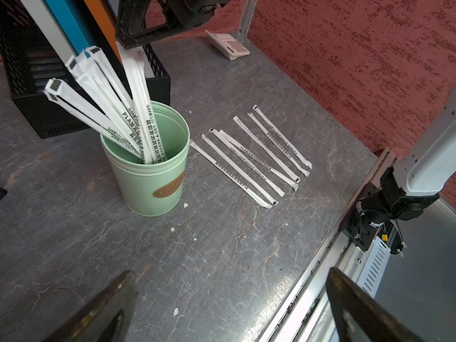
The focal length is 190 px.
### Which side of the fingers is the mint-green cup on, and how far over?
10.5 cm to the left

### Quick check: fingertips to the mint-green cup, along the approach axis, how far?
about 15.4 cm

